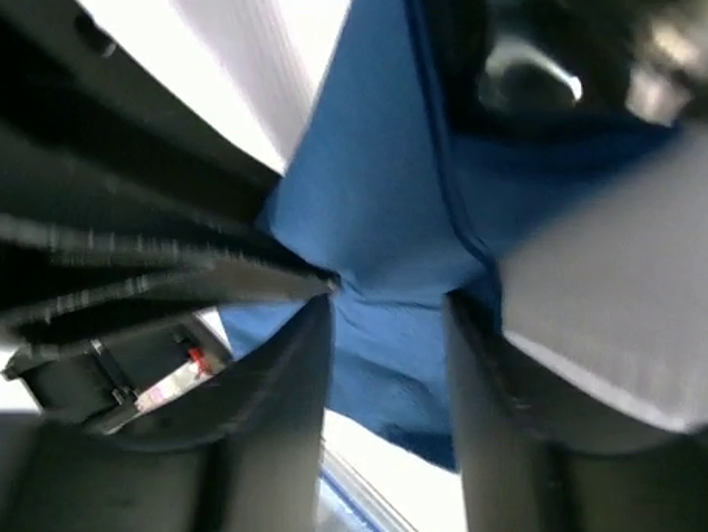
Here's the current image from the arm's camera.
Estimate the distance from the camera to pixel x=609, y=286.
A. 4.1 inches B. 7.5 inches
A.
How much is the distance from pixel x=338, y=145 to pixel x=174, y=331?
A. 146.9 inches B. 71.9 inches C. 17.2 inches D. 35.2 inches
C.
Tell me by how much pixel x=54, y=400 is farther from the camera than pixel x=302, y=38.
A. 6.9 inches B. 24.1 inches C. 12.9 inches
C.
Tell me how far into the scene pixel x=521, y=203 sits, measured from the camera.
A. 4.2 inches B. 2.8 inches C. 6.4 inches
A.
Do you think pixel x=174, y=331 or pixel x=338, y=145 is closer to the camera?
A. pixel x=174, y=331 B. pixel x=338, y=145
B.
